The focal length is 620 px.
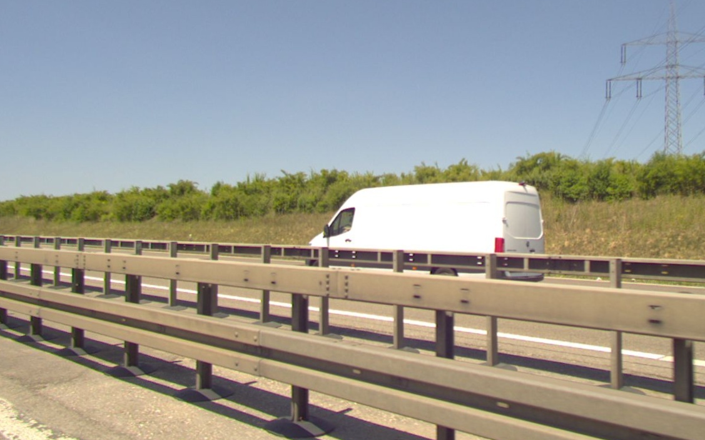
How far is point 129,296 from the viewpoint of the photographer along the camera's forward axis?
1340 centimetres

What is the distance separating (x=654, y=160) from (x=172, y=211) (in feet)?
146

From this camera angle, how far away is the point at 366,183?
42.7 meters

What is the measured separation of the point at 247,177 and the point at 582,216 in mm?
48828

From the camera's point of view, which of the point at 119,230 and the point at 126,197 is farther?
the point at 126,197

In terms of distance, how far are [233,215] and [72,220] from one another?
34.5 m

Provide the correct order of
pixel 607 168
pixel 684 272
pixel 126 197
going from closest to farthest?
pixel 684 272, pixel 607 168, pixel 126 197

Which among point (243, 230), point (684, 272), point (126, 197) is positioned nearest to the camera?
point (684, 272)

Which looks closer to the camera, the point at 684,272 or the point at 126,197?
the point at 684,272

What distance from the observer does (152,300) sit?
12.8 metres

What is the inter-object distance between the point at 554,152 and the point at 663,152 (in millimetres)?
9910

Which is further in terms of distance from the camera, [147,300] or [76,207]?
[76,207]

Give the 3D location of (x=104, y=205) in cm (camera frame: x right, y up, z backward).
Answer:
(-2924, 164, -7683)

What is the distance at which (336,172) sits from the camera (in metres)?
50.0

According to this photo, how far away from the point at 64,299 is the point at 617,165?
30.1 m

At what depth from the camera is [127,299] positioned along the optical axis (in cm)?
1316

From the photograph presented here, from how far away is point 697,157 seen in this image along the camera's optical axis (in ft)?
94.4

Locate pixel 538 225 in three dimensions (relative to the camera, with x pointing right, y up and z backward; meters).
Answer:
(3.77, -0.11, -12.40)

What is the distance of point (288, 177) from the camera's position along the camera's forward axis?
5147 cm

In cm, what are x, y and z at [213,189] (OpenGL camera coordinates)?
(-1341, 297, -6180)

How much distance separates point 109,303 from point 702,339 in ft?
38.5

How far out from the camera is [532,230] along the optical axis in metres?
12.5

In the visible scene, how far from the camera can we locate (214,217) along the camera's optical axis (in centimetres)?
5559
